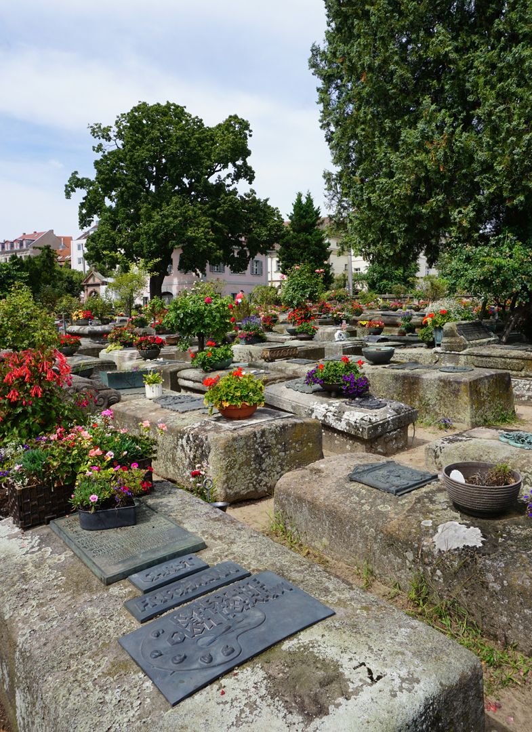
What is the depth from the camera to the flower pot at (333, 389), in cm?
701.2
